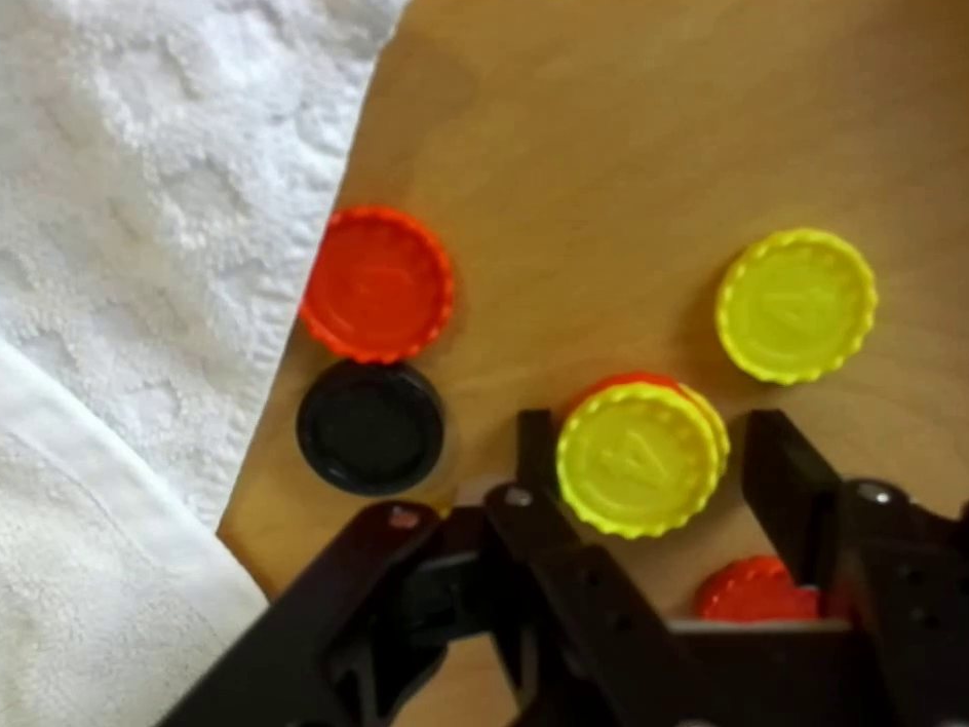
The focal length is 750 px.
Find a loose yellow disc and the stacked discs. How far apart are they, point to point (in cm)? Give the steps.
Loose yellow disc: at (797, 306), depth ≈ 15.2 cm
Stacked discs: at (641, 464), depth ≈ 15.7 cm
Offset in the image plane ≈ 4.5 cm
Depth offset = 15.7 - 15.2 = 0.5 cm
Total distance = √(offset in the image plane² + depth offset²) = √(4.5² + 0.5²) = 4.5 cm
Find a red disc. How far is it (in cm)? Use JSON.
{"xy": [748, 587], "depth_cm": 18.0}
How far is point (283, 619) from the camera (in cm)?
9.6
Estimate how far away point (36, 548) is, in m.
0.163
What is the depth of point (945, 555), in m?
0.101
